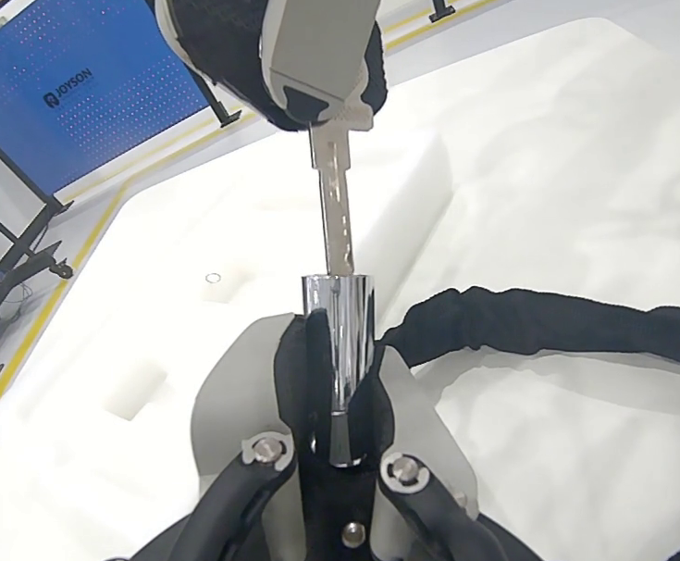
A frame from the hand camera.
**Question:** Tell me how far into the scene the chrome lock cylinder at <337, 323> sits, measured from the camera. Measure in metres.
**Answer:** 0.114 metres

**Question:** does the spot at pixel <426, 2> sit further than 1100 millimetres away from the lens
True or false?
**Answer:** true

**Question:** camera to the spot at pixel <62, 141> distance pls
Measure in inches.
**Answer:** 122.5 inches

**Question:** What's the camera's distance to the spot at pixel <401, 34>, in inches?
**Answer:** 107.6 inches

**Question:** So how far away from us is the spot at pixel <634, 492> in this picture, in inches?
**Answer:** 5.8 inches

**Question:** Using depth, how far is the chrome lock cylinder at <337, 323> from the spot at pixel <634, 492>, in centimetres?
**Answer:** 12.9 centimetres

